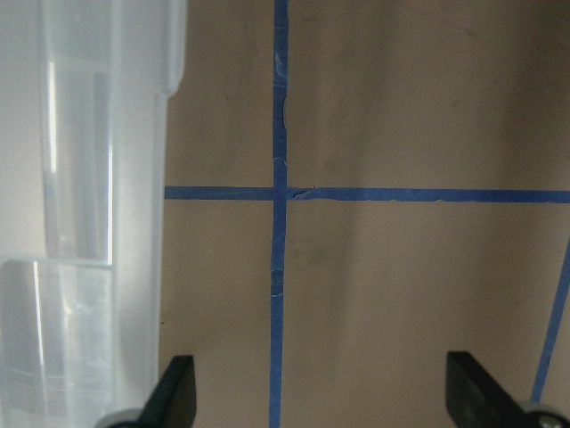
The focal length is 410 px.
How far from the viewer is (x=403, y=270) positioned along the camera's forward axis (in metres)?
0.336

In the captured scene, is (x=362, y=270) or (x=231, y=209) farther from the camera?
(x=362, y=270)

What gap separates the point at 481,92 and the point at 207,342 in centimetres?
28.8

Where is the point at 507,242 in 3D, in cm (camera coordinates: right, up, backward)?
(17.7, -2.3, -33.3)

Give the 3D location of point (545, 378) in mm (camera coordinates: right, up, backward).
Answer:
(234, -149, -373)

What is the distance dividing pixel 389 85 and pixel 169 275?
0.218m

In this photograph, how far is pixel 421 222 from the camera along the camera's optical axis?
1.066ft

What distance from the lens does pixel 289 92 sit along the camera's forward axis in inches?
11.48

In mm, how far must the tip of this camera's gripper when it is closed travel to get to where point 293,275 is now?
173

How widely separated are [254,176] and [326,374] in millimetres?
186

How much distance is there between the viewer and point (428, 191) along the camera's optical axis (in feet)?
1.043

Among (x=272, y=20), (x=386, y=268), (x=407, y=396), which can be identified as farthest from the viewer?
(x=407, y=396)

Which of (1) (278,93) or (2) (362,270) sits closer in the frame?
(1) (278,93)

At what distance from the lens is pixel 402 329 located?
0.352 meters

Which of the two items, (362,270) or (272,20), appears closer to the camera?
(272,20)

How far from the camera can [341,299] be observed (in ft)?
1.117

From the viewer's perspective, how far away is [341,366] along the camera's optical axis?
0.359 meters

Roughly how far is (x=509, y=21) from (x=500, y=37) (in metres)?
0.011

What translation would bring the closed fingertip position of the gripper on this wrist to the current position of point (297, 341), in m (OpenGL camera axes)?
(-0.002, -0.049, -0.190)

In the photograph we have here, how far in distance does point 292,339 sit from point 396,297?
9.4cm

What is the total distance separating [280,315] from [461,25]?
0.254m

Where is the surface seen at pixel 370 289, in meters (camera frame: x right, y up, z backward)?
(0.068, -0.062, -0.339)

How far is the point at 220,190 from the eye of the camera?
0.309 meters

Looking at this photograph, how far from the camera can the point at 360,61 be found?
0.288m

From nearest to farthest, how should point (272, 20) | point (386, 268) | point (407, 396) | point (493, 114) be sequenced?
point (272, 20) → point (493, 114) → point (386, 268) → point (407, 396)

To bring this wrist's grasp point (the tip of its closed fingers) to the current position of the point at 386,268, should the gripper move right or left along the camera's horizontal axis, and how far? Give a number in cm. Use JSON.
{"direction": "right", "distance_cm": 6.9}

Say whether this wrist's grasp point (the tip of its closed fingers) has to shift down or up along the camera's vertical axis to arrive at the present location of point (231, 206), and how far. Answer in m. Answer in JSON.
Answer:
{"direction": "up", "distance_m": 0.063}
